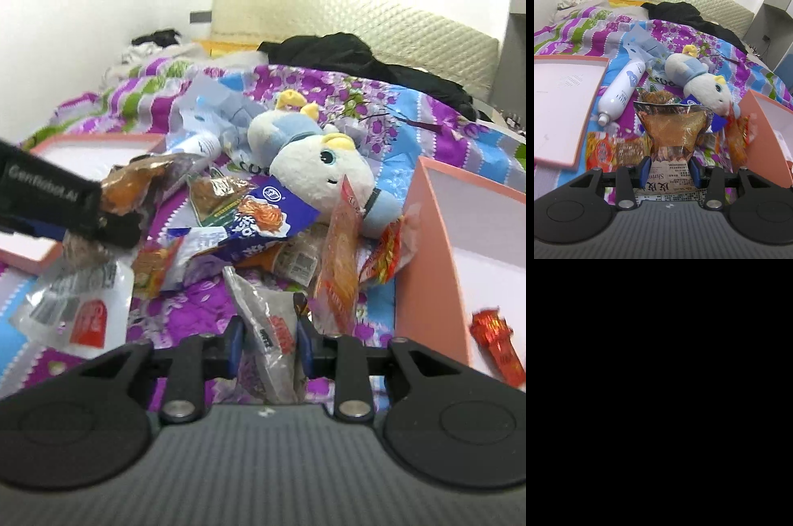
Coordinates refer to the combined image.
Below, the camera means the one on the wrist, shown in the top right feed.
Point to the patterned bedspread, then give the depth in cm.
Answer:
[571, 40], 44.9 cm

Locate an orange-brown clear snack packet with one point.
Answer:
(673, 127)

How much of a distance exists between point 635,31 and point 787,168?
516 mm

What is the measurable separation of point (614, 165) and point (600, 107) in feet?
0.385

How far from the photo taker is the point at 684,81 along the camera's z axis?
38.5 cm

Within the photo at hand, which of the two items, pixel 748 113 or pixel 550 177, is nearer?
pixel 550 177

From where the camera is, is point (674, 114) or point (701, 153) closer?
point (674, 114)

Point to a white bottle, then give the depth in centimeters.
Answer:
(621,89), 30.7 centimeters

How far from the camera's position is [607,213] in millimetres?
52

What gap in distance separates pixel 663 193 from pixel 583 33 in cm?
63.4

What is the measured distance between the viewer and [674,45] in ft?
1.603

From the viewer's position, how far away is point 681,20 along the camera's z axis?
651 mm

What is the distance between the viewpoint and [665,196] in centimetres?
12.0

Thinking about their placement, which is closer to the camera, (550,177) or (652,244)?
(652,244)

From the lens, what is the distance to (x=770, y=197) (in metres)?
0.053

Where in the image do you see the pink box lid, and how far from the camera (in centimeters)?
(551, 107), 27.4 centimeters

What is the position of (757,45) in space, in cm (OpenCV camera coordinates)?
(133.6, -120.1, 157.9)

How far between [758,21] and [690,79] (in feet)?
6.554

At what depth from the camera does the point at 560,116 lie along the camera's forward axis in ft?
0.887

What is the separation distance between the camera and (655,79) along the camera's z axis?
0.443m

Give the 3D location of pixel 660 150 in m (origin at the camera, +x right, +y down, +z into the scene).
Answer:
(-0.003, 0.020, 0.143)
